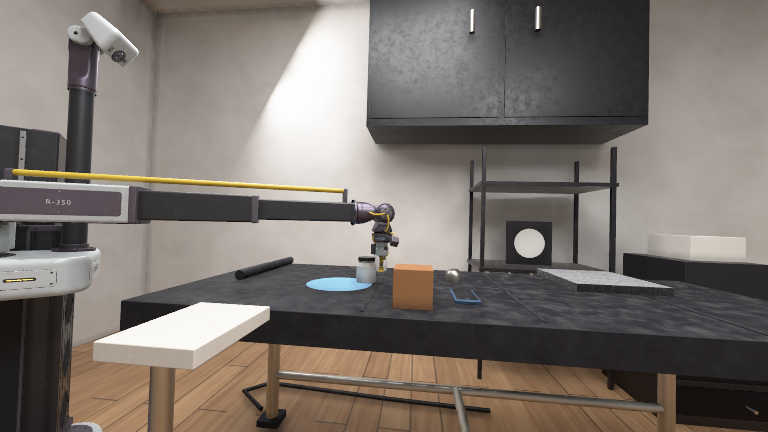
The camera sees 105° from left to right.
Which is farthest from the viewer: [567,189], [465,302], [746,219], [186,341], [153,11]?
[153,11]

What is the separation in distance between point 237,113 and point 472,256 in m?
2.35

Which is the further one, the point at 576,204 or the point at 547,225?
the point at 576,204

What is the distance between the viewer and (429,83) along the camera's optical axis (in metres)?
1.97

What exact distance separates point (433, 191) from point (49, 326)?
2.14 meters

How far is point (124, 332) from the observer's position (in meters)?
0.47

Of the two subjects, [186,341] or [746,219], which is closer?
[186,341]

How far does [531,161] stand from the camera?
7.718 feet

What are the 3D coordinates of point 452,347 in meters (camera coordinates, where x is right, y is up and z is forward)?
(0.152, -0.291, 0.664)

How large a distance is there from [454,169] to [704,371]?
193.6cm

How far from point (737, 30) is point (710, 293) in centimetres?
249.8

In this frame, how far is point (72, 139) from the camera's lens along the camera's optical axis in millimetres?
834

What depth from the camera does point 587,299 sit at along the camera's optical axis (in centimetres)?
90.8

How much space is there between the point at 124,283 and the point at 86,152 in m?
2.23

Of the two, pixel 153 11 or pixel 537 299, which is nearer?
pixel 537 299

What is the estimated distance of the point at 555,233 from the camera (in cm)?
232.1

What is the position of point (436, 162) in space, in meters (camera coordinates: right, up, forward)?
(0.426, 0.434, 2.432)

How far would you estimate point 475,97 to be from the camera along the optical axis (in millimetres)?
1937

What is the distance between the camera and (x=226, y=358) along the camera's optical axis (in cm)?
203.4

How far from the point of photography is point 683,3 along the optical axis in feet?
7.42

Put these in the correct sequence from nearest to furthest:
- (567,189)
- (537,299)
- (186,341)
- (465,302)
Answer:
(186,341) → (465,302) → (537,299) → (567,189)

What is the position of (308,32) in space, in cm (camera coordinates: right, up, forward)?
(-64.9, 157.8, 257.5)

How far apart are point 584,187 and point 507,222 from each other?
499mm
